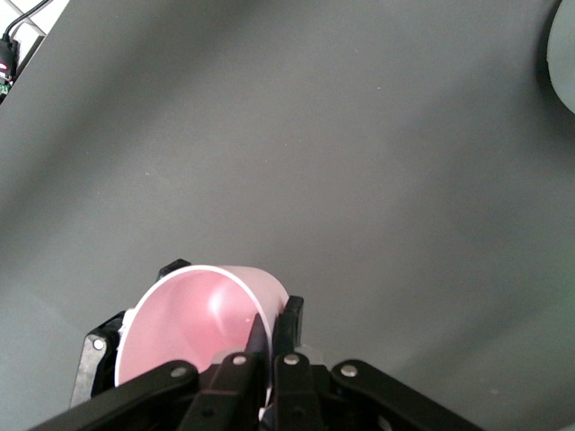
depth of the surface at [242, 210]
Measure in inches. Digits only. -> 23.7
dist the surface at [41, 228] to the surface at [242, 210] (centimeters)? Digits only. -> 39.5
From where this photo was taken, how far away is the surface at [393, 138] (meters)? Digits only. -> 0.537
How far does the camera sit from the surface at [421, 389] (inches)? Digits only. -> 27.4
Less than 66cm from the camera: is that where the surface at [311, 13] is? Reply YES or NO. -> YES
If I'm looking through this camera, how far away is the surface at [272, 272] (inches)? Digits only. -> 25.1
